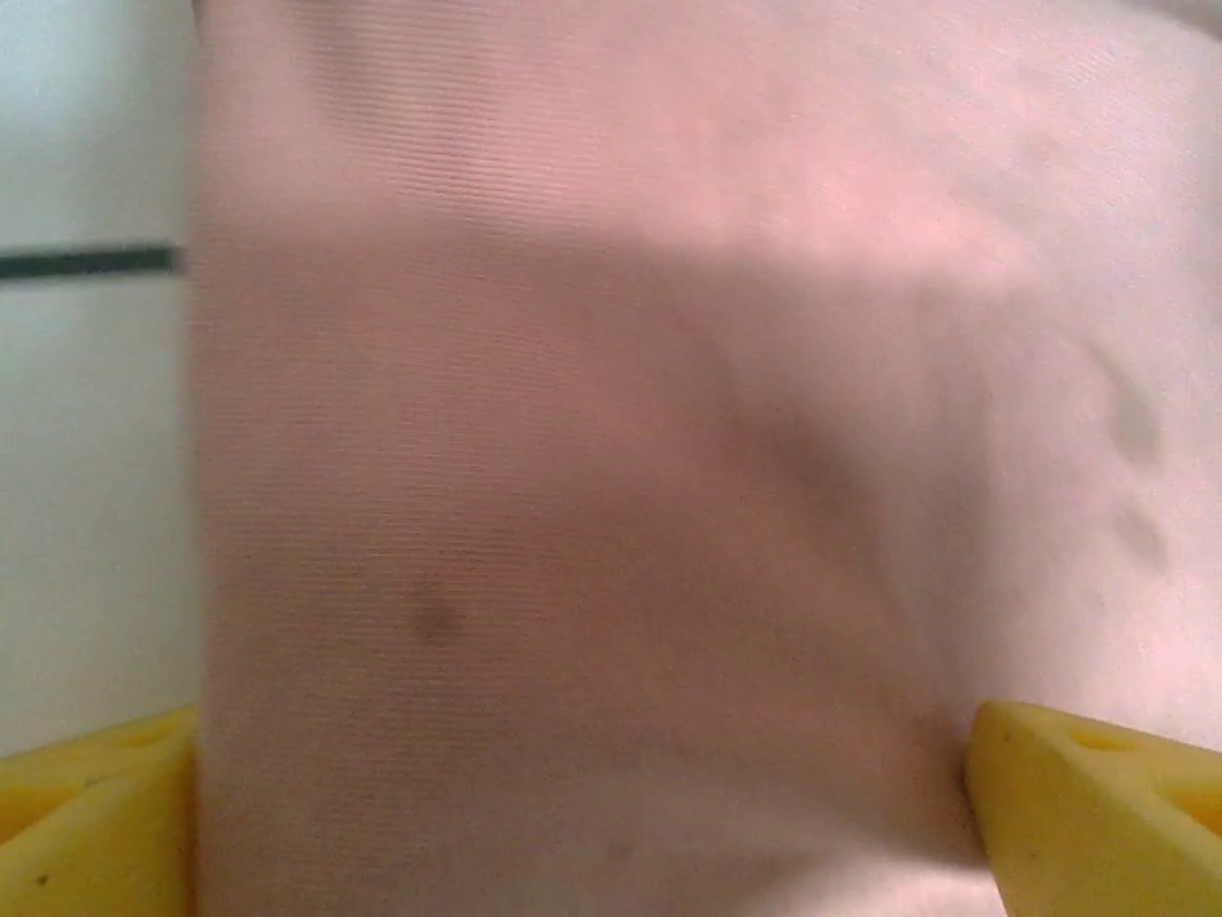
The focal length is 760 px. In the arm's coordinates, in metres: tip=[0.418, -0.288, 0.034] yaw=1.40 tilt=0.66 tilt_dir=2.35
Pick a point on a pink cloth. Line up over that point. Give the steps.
Pink cloth: at (707, 383)
Going straight down, the gripper lands at: (618, 738)
Error right in the image: about 0.015 m
Error up in the image: about 0.046 m
Image right, in the arm's axes = (cos(yaw), sin(yaw)) = (cos(1.40), sin(1.40)) = (0.170, 0.985)
Image up, in the arm's axes = (-sin(yaw), cos(yaw)) = (-0.985, 0.170)
Move = error right * image right + error up * image up = 0.015 * (0.170, 0.985) + 0.046 * (-0.985, 0.170) = (-0.043, 0.023) m
Goal = tip + move = (0.418, -0.288) + (-0.043, 0.023) = (0.375, -0.265) m
Distance to move = sqrt((-0.043)^2 + 0.023^2) = 0.049 m
Lined up before moving (within 0.02 m)? 0.049 >= 0.02, so no
